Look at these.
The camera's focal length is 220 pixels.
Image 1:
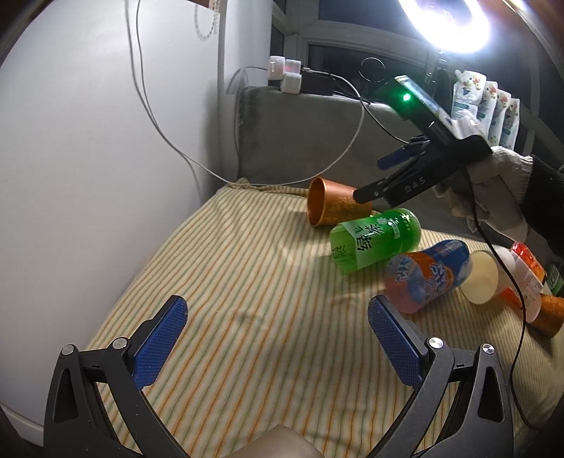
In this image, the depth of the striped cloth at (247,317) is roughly 19.6 centimeters.
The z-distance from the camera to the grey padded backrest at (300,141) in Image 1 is 38.2 centimeters.
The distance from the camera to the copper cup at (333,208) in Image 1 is 28.1 centimeters.
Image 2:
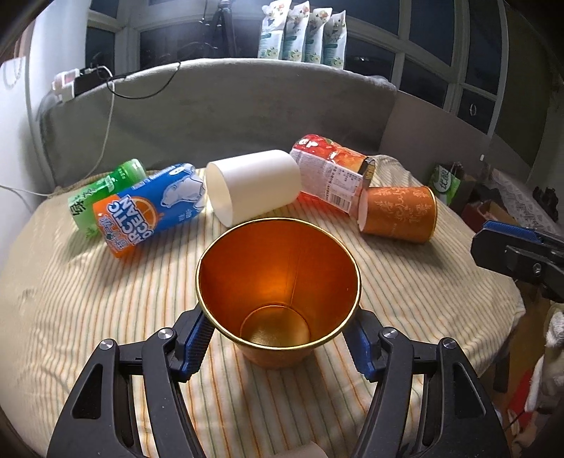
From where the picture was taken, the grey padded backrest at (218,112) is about 35.0 centimeters away.
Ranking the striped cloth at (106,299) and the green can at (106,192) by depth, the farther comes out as the green can.
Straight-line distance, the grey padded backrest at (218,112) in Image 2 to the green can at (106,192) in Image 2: 25.1 centimeters.
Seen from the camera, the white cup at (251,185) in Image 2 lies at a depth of 20.9 centimeters.
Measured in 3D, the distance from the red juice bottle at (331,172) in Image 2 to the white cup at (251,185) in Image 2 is 9.1 centimeters.
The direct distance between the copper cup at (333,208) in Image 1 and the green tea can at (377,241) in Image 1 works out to 8.0 centimeters.
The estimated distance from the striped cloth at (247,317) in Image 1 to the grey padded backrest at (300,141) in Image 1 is 32.3 centimeters.
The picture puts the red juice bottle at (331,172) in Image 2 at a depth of 23.1 centimeters.
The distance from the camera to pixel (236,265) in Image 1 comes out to 25.2 centimeters.
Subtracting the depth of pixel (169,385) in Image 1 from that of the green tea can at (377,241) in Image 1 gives 9.3 centimeters.
